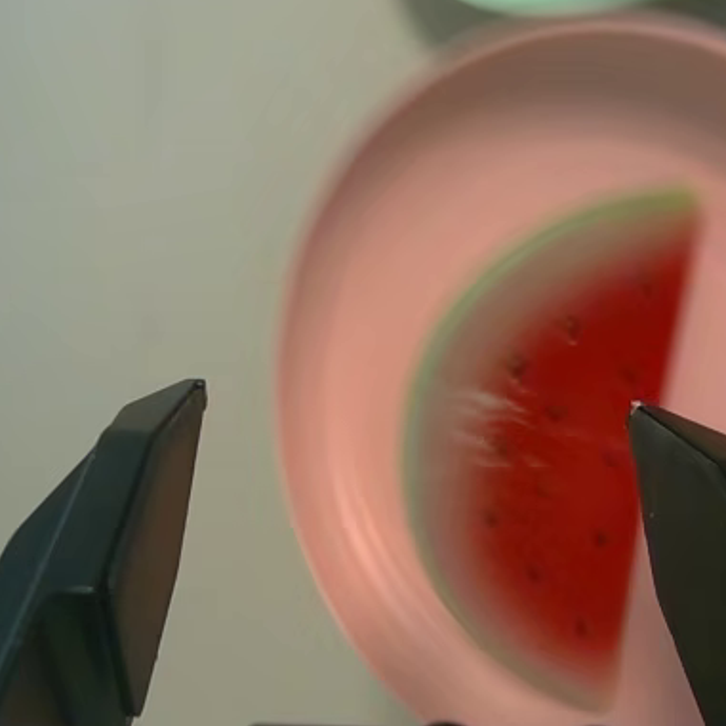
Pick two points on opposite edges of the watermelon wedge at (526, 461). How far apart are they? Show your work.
Physical size: about 12.9 cm
Endpoints: (492, 652), (571, 217)
Apparent size = sqrt((571 - 492)^2 + (652 - 217)^2) = 442 px
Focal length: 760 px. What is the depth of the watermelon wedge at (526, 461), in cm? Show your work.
Depth = focal length * physical size / apparent size = 760 * 12.9 / 442 = 22.2 cm
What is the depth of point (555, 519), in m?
0.211
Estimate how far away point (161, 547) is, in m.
0.103
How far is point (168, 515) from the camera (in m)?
0.106
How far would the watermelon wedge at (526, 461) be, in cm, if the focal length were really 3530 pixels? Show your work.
Depth = focal length * physical size / apparent size = 3530 * 12.9 / 442 = 103.0 cm
